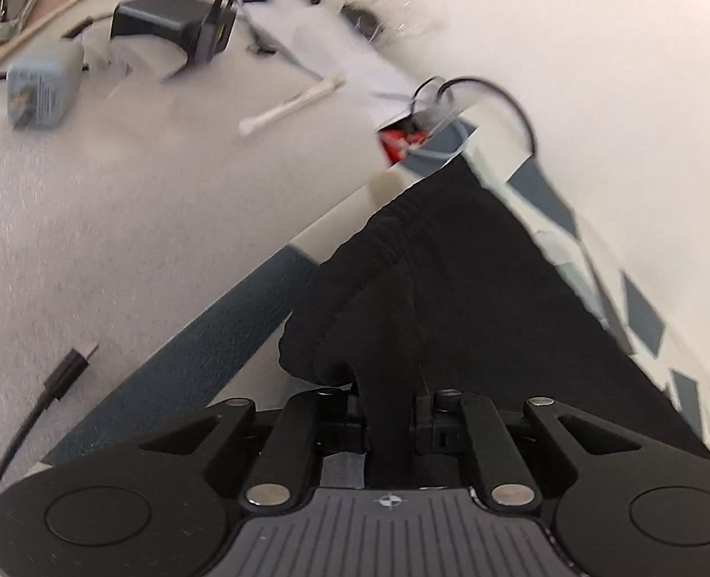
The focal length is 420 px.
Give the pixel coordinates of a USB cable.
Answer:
(58,380)

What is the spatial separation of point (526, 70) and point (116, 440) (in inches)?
19.45

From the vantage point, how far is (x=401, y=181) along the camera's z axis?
0.310 metres

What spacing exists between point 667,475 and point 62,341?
17.1cm

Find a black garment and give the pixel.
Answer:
(477, 295)

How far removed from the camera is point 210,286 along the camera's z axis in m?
0.165

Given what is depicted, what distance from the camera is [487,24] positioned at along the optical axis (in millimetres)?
390

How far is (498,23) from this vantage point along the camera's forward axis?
384mm

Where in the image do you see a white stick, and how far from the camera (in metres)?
(291,107), 0.238 metres

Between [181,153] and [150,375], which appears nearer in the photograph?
[150,375]

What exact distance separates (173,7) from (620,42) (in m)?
0.430

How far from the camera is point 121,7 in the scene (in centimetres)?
16.9

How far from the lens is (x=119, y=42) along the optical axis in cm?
16.1

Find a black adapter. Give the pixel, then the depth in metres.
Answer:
[173,26], 0.176 metres

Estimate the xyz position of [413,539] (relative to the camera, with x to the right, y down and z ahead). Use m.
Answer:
(0.008, 0.036, 0.052)

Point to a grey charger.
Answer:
[41,87]

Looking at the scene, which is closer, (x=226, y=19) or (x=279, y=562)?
(x=279, y=562)

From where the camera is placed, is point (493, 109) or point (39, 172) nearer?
point (39, 172)

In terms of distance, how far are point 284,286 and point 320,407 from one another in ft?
0.318

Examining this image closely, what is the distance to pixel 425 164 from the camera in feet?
1.158

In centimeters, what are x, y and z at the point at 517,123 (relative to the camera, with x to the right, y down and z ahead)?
(18.8, -19.3, 43.9)

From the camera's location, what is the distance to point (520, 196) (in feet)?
1.340
